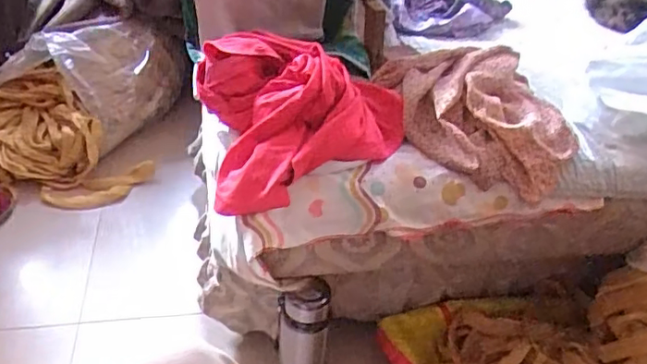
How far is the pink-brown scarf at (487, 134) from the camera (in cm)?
78.8
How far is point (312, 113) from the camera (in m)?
0.657
